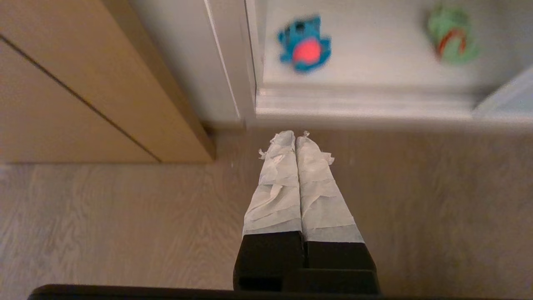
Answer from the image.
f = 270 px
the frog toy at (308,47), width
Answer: It's about 5.1 in across.
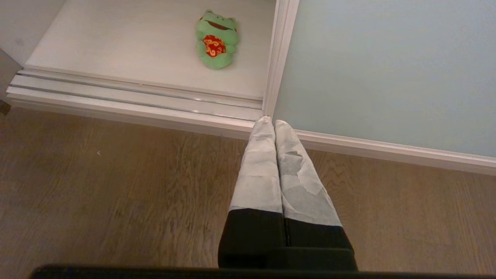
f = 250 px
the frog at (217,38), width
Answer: It's about 4.7 in across.
